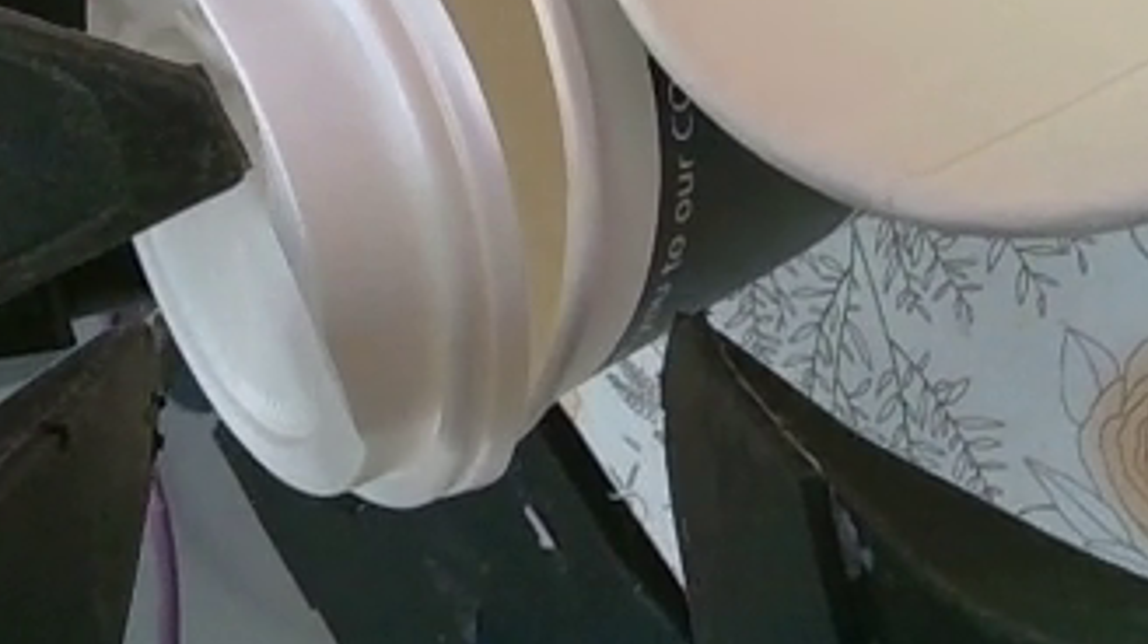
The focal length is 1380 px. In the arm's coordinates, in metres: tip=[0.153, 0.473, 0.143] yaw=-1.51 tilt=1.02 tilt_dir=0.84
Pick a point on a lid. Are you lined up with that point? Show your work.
Lid: pixel (344, 299)
Spot straight below the gripper: (702, 274)
Offset right in the picture ≈ -0.005 m
Offset up in the picture ≈ 0.007 m
Picture right, in the arm's axes = (cos(yaw), sin(yaw)) = (cos(-1.51), sin(-1.51)) = (0.061, -0.998)
Picture up, in the arm's axes = (-sin(yaw), cos(yaw)) = (0.998, 0.061)
Move = offset right × picture right + offset up × picture up = -0.005 × (0.061, -0.998) + 0.007 × (0.998, 0.061) = (0.007, 0.005) m
New position = tip + move = (0.153, 0.473) + (0.007, 0.005) = (0.160, 0.478) m
Length of the move = √(0.007² + 0.005²) = 0.009 m
Lined up (within 0.02 m)? 0.009 < 0.02, so yes
